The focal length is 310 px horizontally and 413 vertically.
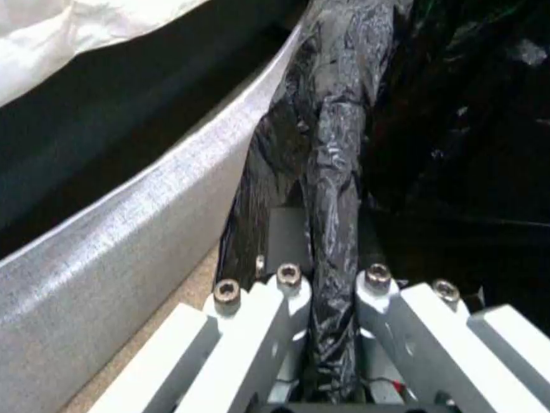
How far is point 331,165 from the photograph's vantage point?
0.098m

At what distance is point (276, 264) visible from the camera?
9.4 centimetres

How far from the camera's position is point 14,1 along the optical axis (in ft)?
0.610

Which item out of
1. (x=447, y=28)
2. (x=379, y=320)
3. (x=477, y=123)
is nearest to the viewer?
(x=379, y=320)

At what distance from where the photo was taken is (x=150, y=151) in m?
0.359

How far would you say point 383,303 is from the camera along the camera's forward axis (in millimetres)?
82

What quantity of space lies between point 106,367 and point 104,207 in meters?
0.168

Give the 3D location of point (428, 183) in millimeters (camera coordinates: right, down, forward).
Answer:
(107, -12, 208)

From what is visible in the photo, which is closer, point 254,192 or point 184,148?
point 254,192

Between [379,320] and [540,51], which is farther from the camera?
[540,51]

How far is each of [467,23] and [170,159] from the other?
0.328 m

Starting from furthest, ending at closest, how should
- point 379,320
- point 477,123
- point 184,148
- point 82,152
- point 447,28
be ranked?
point 184,148
point 82,152
point 477,123
point 447,28
point 379,320

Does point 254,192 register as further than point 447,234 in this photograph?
No

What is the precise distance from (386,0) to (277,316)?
101mm

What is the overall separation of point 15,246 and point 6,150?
0.232 ft

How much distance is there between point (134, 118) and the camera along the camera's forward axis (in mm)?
326

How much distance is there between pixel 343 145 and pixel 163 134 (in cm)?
31.3

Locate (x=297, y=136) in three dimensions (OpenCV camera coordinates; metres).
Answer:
(0.009, -0.021, 0.123)

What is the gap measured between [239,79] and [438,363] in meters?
0.456

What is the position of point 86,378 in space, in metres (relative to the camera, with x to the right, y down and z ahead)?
(-0.221, 0.151, 0.366)

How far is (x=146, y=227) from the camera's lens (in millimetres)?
349

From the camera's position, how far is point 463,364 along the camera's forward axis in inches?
2.32

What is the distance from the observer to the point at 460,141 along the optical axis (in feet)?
0.628
